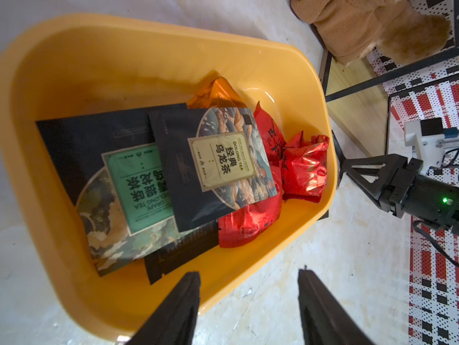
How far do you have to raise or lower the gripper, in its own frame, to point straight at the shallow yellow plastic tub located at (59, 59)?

The gripper should go 91 mm up.

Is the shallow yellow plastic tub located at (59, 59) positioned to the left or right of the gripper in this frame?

My answer: left.

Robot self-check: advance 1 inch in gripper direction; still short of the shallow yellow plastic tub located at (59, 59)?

Yes.

